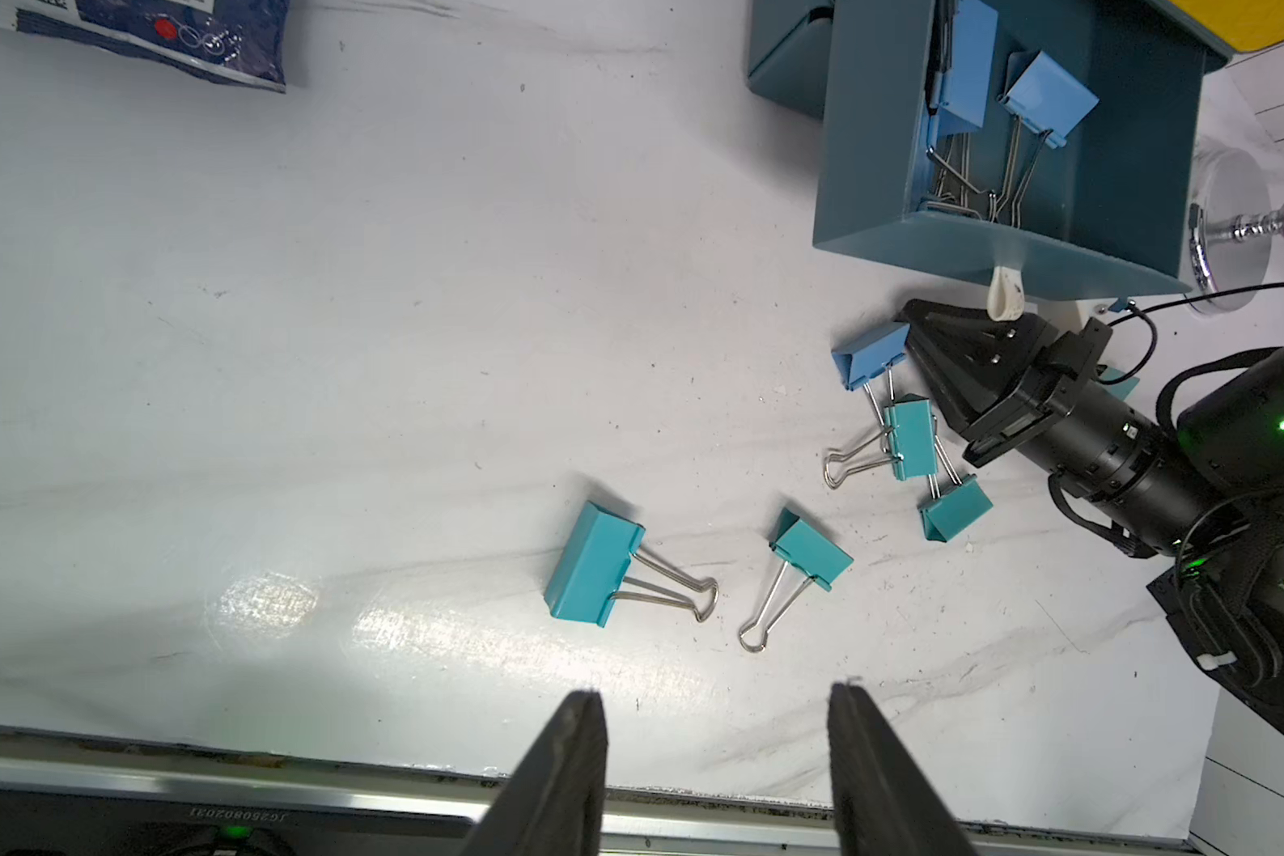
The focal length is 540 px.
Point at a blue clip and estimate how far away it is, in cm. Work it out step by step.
Position in the image: (1044, 97)
Edge pixels: (1007, 65), (1076, 125)
Size in pixels = √((1076 − 1007)² + (125 − 65)²) = 91 px
Real size ≈ 5.1 cm
Distance from the camera = focal length × real size ÷ size in pixels = 540 × 5.1 ÷ 91 = 30.3 cm
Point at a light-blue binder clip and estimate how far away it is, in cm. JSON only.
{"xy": [602, 552], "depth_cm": 27.2}
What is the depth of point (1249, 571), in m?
0.251
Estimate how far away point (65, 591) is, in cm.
20.2
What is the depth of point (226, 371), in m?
0.219
